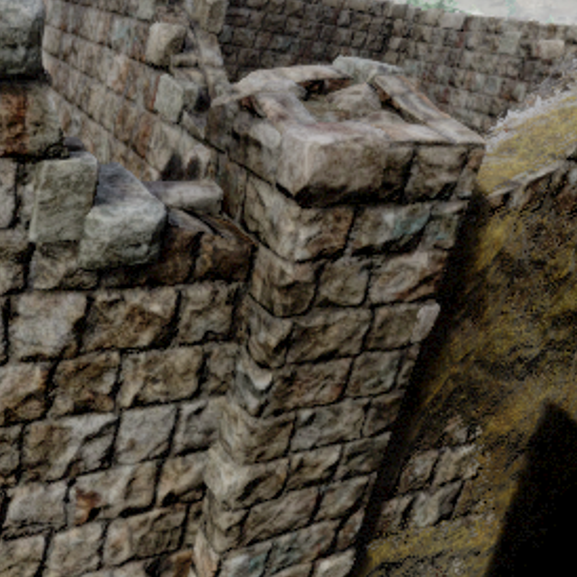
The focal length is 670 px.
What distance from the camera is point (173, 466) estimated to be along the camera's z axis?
4682 millimetres

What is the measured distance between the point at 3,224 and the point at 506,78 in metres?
13.2

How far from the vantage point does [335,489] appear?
530 cm

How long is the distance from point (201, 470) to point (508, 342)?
9.00ft

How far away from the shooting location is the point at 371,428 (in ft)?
17.0

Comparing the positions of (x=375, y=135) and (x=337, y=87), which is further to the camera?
(x=337, y=87)

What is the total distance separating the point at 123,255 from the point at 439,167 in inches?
78.5

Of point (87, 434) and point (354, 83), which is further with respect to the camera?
point (354, 83)

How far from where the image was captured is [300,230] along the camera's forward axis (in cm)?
394

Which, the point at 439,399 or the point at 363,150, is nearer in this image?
the point at 363,150

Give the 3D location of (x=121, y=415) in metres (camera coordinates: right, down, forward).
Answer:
(-1.04, 0.77, 4.24)

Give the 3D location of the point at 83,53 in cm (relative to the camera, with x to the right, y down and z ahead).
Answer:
(-257, -295, 791)

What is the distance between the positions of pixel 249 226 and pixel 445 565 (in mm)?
4214

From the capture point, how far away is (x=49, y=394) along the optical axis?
3886mm

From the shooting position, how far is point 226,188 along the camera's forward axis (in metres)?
4.51

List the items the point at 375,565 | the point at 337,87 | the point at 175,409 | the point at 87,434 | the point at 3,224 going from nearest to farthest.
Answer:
the point at 3,224 → the point at 87,434 → the point at 175,409 → the point at 337,87 → the point at 375,565

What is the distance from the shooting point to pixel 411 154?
13.5ft

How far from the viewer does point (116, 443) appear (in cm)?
432

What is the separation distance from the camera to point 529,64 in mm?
14009

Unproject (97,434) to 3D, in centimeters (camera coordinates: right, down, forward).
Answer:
(-118, 88, 420)

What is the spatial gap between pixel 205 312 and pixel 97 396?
818 mm

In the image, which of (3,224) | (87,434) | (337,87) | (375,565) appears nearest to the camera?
(3,224)

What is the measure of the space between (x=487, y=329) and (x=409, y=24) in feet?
41.0
